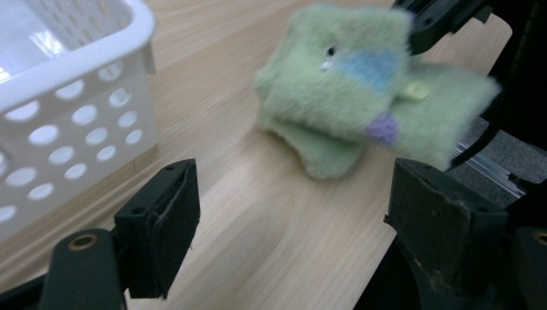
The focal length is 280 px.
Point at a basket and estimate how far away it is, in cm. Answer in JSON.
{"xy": [79, 125], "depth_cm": 11.0}
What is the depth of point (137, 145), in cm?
14.9
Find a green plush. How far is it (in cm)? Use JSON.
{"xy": [350, 94], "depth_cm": 13.8}
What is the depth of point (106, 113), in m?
0.116
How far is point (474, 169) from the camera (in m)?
1.268
